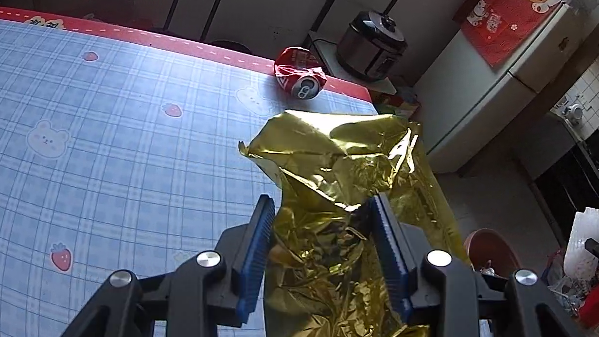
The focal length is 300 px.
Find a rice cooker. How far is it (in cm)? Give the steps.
Pixel: (372, 44)
Endpoints: (347, 27), (394, 63)
Size in pixels = sqrt((394 - 347)**2 + (63 - 27)**2) = 59 px
Actual size ~ 26.3 cm
Distance = focal length * actual size / size in pixels = 300 * 26.3 / 59 = 133.7 cm
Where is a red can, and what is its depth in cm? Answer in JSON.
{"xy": [299, 73], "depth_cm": 50.2}
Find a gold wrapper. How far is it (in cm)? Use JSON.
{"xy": [328, 314], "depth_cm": 10.3}
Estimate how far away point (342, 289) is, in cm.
10.7
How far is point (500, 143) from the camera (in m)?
1.85
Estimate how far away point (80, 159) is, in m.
0.27
